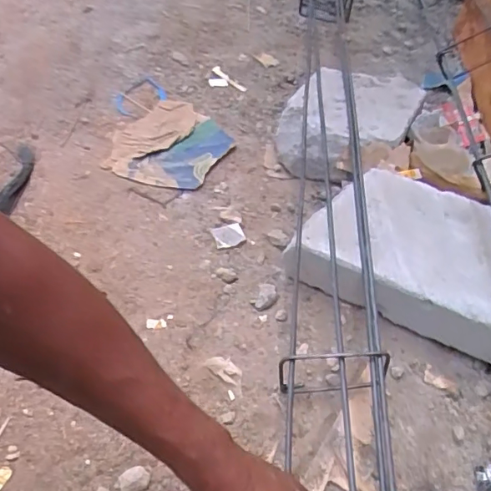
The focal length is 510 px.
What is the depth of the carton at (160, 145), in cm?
86.2
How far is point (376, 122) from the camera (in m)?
0.801
